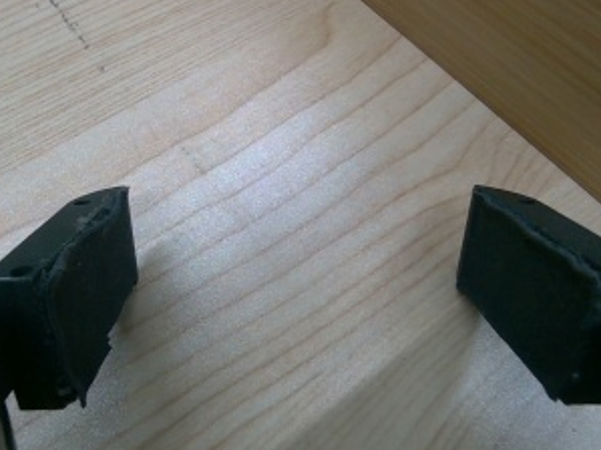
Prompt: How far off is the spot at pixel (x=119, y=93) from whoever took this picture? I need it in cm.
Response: 12.0 cm

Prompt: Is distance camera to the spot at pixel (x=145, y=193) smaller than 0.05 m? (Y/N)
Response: N

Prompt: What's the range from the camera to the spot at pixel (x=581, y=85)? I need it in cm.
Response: 10.3 cm

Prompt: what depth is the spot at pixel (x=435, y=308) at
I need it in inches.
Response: 4.0 in

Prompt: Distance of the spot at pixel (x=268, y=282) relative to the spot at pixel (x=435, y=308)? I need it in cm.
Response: 3.8 cm

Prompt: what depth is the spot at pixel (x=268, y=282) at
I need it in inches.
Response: 3.9 in

